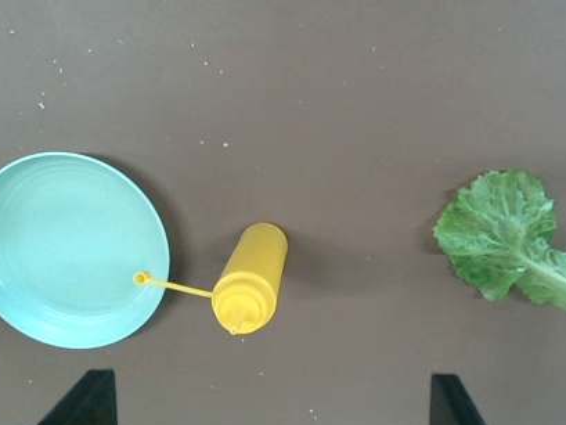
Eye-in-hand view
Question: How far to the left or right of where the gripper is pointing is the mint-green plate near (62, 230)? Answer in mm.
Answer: I'd say 234 millimetres left.

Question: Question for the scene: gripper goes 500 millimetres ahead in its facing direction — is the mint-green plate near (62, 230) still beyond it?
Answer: No.

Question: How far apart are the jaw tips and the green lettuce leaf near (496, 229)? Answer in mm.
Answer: The gap is 384 millimetres.

